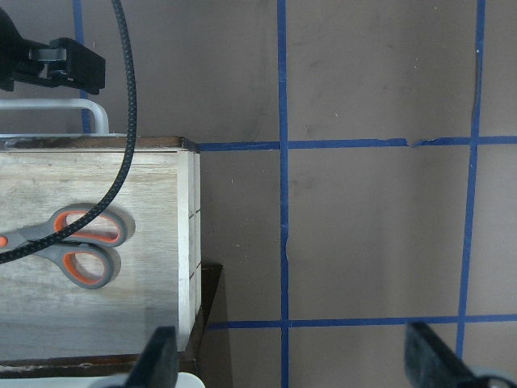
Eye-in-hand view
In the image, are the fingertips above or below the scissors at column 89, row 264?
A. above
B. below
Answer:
B
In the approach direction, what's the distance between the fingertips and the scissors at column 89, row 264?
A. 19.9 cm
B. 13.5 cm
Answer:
A
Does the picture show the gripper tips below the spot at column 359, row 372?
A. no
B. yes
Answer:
A
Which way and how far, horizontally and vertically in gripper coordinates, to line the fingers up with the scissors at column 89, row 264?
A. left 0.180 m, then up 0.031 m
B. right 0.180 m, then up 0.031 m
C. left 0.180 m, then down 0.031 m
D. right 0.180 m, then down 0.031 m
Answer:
C
